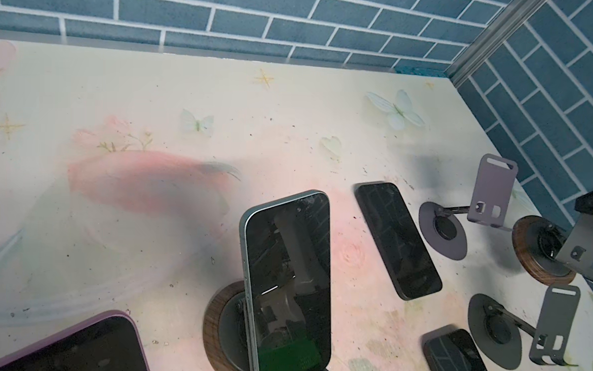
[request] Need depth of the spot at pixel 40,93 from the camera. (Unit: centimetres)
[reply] 33.5 centimetres
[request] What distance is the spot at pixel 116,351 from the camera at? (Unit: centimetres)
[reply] 15.0 centimetres
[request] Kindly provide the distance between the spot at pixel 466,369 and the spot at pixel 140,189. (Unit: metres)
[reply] 0.404 metres
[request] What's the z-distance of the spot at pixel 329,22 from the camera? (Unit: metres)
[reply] 0.572 metres
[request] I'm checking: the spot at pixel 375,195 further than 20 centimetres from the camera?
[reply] Yes
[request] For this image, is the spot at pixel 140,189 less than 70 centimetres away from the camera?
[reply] Yes
